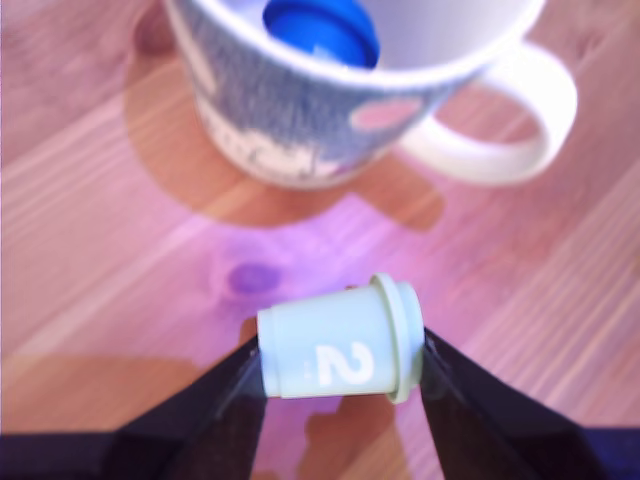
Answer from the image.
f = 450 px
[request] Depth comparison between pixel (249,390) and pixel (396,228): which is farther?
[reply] Pixel (396,228).
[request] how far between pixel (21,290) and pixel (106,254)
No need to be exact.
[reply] Around 25 millimetres.
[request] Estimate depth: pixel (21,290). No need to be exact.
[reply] Around 132 millimetres.
